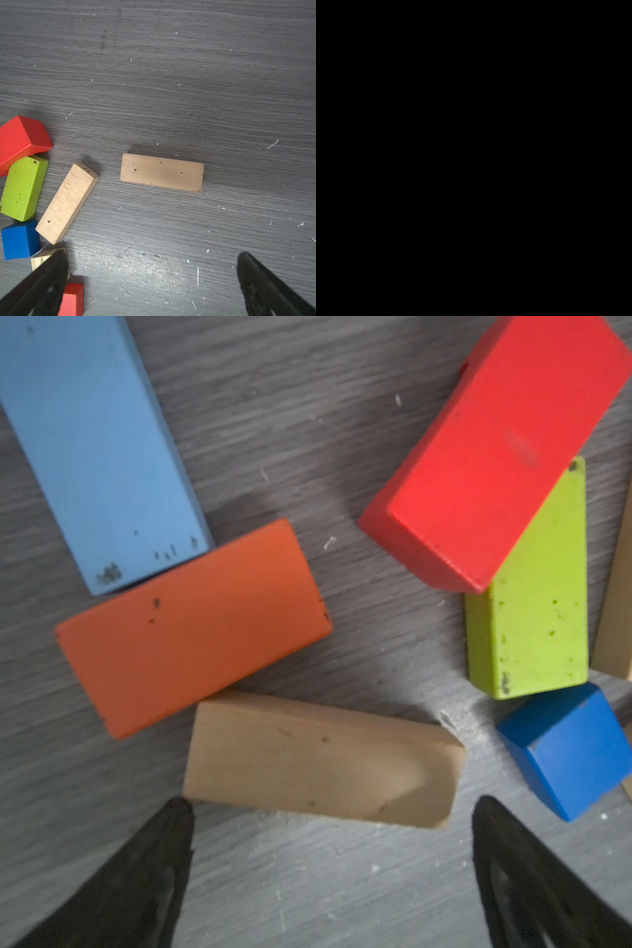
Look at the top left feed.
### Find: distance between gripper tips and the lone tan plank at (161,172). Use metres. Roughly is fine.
Roughly 0.07 m.

